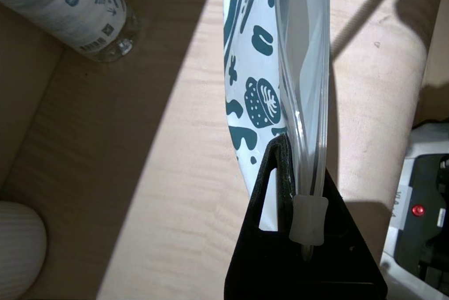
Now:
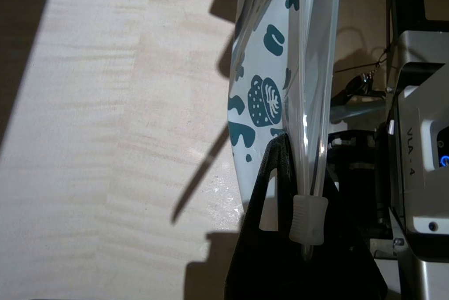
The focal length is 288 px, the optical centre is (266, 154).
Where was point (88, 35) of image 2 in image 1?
[221, 62]
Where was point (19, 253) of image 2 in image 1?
[151, 236]
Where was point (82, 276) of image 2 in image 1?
[190, 267]
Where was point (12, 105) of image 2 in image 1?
[161, 117]
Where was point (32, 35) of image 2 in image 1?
[180, 60]
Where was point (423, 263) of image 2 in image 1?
out of view
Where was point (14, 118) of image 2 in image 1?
[160, 128]
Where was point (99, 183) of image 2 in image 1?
[212, 194]
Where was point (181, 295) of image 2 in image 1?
out of view
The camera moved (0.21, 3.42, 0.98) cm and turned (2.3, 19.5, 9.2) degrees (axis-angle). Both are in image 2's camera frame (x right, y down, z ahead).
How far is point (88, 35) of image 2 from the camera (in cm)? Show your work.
Match in image 1: (221, 62)
Lens distortion: small
Corrected for the turn = (221, 62) rotated by (-2.3, -19.5, -9.2) degrees = (96, 81)
Parallax in y = 81 − 35 = 46 px
Pixels from centre = 81 − 154 = -73 px
Depth = (focal length × move down − pixels from centre × move ahead) / parallax = (288 × 3.42 − (-73) × 0.98) / 46 = (984.96 − (-71.54)) / 46 = 1056.5 / 46 = 23.0 cm
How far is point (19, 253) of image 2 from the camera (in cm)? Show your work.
Match in image 1: (151, 236)
Lens distortion: small
Corrected for the turn = (151, 236) rotated by (-2.3, -19.5, -9.2) degrees = (32, 300)
Parallax in y = 300 − 253 = 47 px
Pixels from centre = 300 − 154 = 146 px
Depth = (focal length × move down − pixels from centre × move ahead) / parallax = (288 × 3.42 − 146 × 0.98) / 47 = (984.96 − 143.08) / 47 = 841.88 / 47 = 17.9 cm
